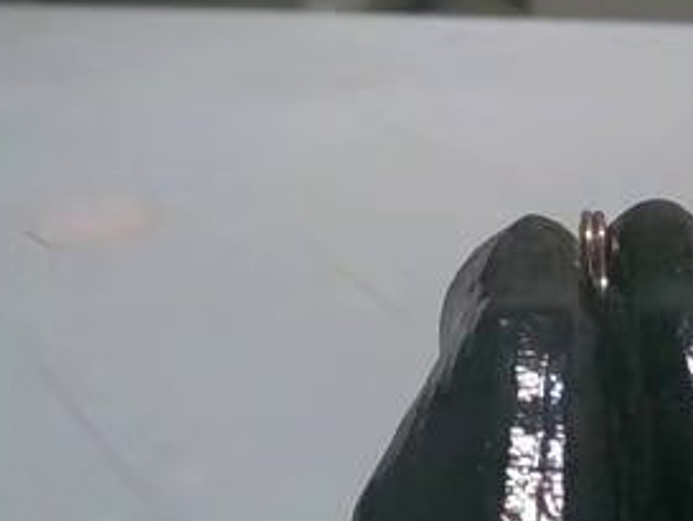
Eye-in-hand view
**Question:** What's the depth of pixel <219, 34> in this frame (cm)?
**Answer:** 85.2 cm

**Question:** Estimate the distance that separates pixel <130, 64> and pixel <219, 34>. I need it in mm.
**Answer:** 81 mm

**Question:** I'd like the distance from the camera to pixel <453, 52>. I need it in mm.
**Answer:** 796 mm

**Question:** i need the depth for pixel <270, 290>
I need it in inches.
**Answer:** 15.4 in

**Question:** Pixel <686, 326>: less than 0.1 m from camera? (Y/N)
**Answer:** Y

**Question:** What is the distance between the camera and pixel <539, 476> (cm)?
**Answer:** 6.3 cm

